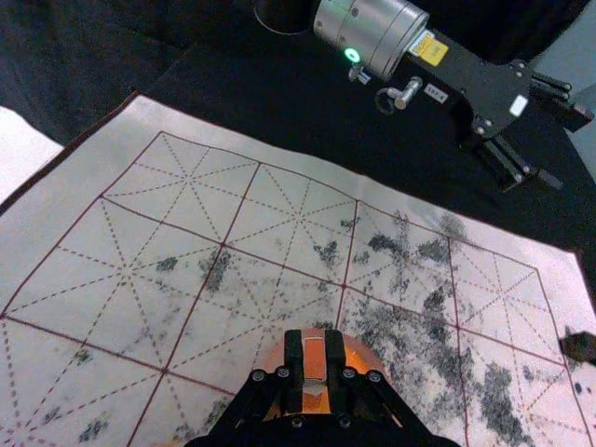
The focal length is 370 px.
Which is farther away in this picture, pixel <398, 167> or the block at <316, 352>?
Pixel <398, 167>.

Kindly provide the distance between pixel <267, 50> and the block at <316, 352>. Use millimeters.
448 millimeters.

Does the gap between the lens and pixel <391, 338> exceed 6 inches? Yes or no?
Yes.

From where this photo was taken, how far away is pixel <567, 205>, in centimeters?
45.8 centimeters.

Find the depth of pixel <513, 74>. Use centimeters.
27.6 centimeters.

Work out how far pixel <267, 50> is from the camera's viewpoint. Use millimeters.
496 millimeters.

